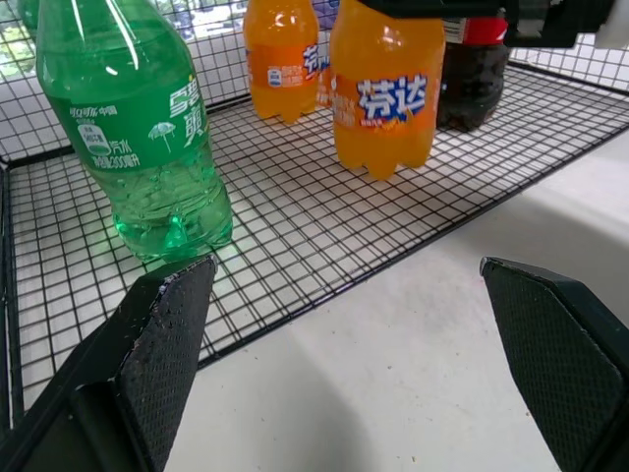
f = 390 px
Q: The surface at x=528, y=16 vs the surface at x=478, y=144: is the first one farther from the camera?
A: No
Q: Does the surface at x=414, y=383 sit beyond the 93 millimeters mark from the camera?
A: Yes
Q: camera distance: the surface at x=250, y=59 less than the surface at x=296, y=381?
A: No
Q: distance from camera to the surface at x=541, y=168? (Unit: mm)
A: 272 millimeters
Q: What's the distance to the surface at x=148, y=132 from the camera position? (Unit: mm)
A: 162 millimeters
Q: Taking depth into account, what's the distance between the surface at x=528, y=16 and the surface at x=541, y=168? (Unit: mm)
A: 156 millimeters
